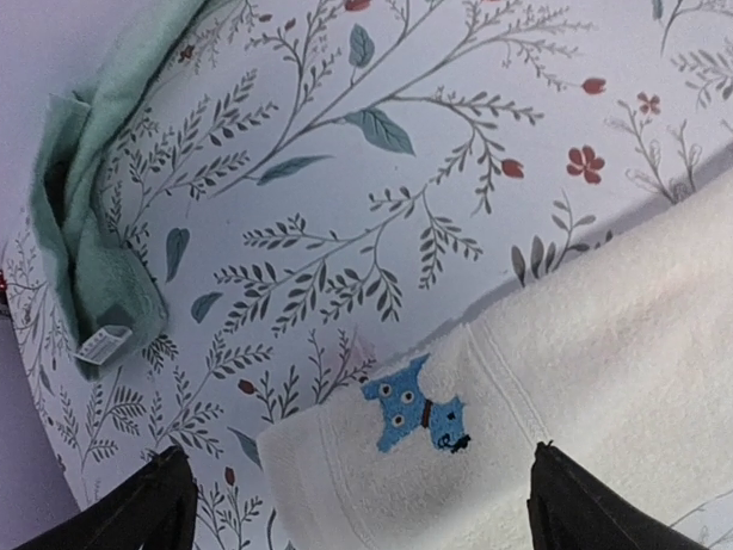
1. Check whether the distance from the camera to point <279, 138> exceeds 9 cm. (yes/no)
Yes
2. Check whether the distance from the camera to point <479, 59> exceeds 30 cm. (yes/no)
No
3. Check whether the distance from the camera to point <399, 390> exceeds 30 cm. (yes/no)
No
